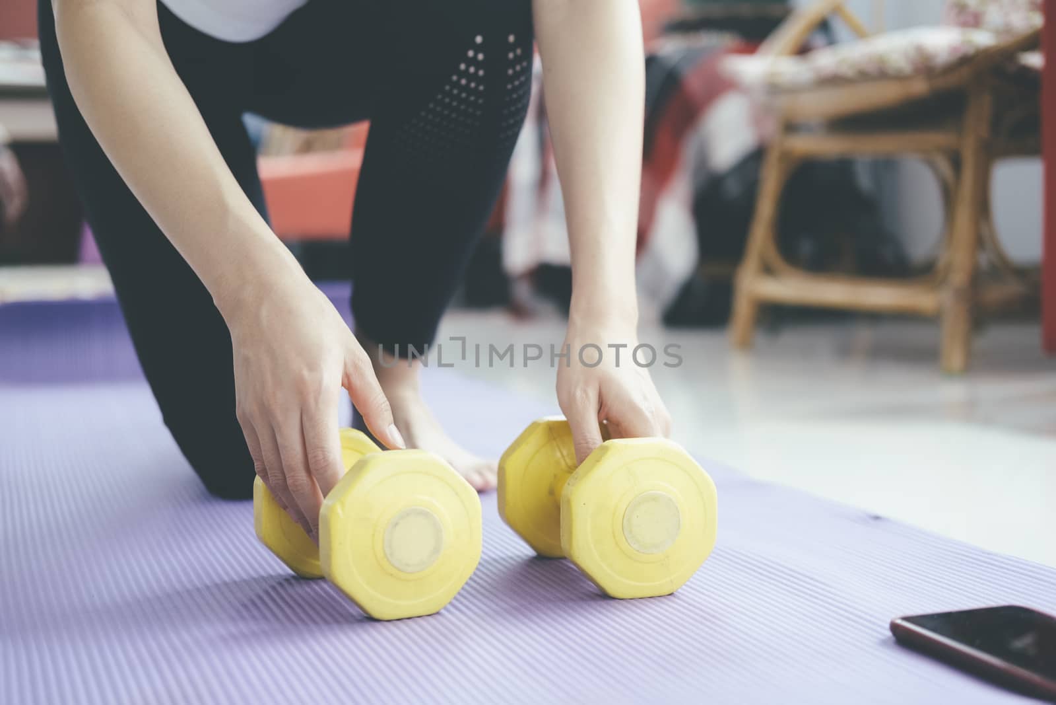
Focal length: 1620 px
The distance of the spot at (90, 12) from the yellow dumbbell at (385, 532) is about 36 centimetres.
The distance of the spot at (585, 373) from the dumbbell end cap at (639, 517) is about 9 centimetres.
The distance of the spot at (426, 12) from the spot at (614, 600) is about 47 centimetres.
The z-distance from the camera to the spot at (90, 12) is 98 centimetres.
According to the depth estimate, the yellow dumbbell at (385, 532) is 94 centimetres from the camera.
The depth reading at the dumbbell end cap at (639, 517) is 98 centimetres.
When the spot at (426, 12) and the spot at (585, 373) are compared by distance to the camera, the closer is the spot at (585, 373).
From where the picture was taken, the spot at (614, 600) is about 101 centimetres away.
